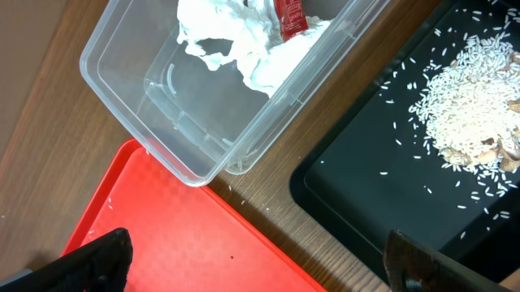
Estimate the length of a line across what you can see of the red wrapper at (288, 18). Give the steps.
Actual size ≈ 2.7 cm
Opposite edges: (279, 20), (305, 15)
Size in pixels = √((305 − 279)² + (20 − 15)²) = 26 px
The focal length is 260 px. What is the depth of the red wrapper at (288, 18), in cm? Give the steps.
Distance = focal length × actual size / size in pixels = 260 × 2.7 / 26 = 27.0 cm
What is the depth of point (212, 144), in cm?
32.6
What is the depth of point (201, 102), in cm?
33.0
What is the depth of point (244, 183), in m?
0.322
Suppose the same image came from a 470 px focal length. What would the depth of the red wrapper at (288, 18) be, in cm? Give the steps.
Distance = focal length × actual size / size in pixels = 470 × 2.7 / 26 = 48.8 cm
